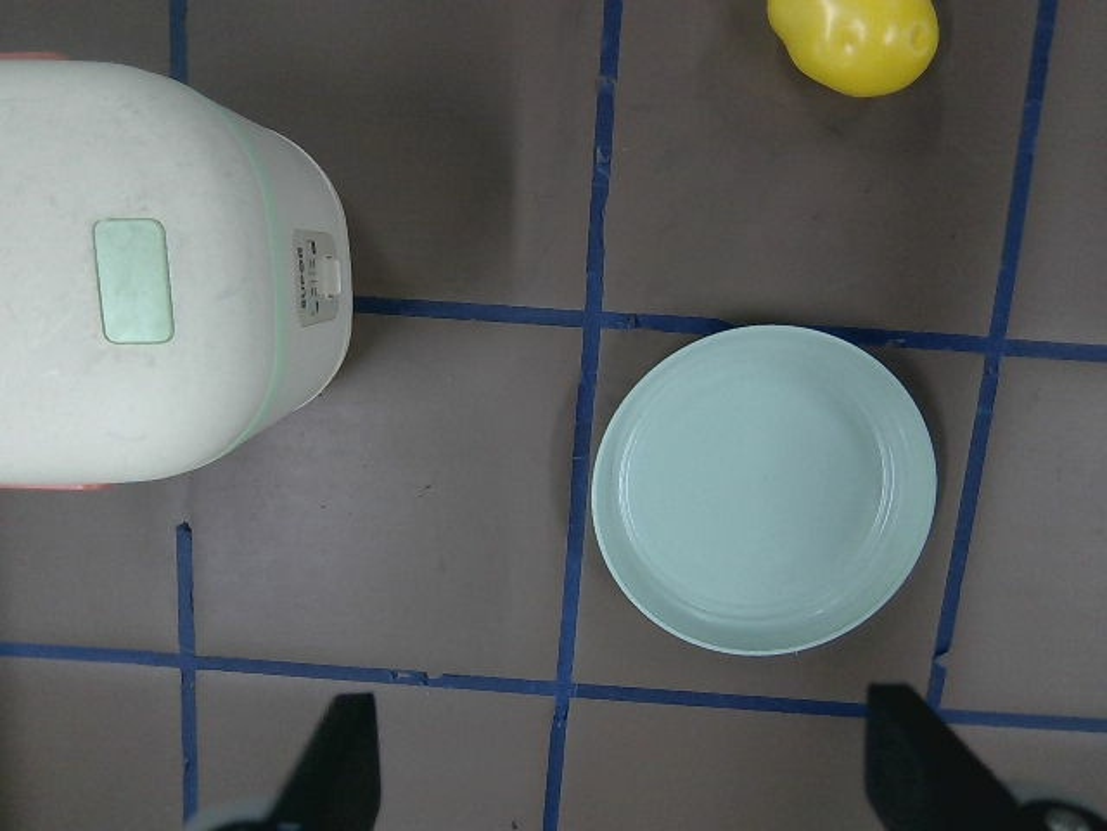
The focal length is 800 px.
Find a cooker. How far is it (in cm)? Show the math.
Pixel: (156, 276)
Opposite edges: (176, 82), (176, 473)
Size in pixels = 473 - 82 = 391 px
Actual size: about 15.0 cm
Distance = focal length * actual size / size in pixels = 800 * 15.0 / 391 = 30.7 cm
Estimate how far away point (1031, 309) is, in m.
0.47
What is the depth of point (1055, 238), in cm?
46.0
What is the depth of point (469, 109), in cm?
45.4
